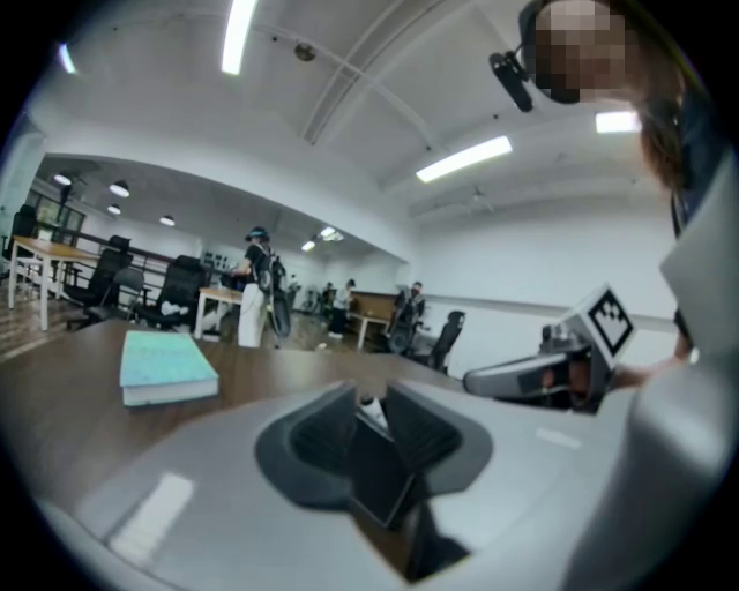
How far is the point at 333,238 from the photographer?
15.904 ft

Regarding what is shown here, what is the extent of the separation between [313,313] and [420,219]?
13.310 ft

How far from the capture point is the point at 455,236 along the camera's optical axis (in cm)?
314.4

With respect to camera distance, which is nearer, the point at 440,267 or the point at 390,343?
the point at 390,343

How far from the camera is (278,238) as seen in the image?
17.242 ft

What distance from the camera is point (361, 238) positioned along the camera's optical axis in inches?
119.09

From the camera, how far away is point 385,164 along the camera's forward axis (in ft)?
8.657

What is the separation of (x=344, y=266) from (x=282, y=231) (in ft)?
8.071

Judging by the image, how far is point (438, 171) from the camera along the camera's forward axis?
183.5 centimetres

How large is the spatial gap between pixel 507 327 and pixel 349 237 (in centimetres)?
305.8

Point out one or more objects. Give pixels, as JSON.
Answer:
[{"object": "black pen holder", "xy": [375, 468]}]

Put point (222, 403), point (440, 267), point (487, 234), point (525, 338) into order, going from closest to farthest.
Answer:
point (222, 403) < point (525, 338) < point (487, 234) < point (440, 267)

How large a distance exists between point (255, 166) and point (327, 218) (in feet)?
4.395

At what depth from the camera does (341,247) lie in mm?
5618

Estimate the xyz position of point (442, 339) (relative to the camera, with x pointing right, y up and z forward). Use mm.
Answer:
(767, -486, 1754)

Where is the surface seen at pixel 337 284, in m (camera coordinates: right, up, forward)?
(-1.055, 0.323, 5.422)

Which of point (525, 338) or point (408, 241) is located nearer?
point (525, 338)

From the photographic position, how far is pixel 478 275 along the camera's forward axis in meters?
2.722
